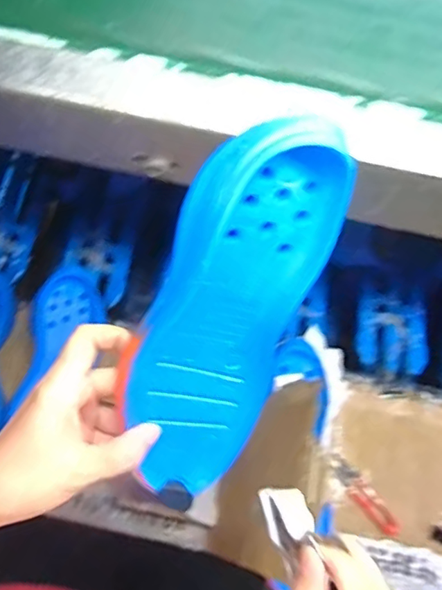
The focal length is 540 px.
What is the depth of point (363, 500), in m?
0.615
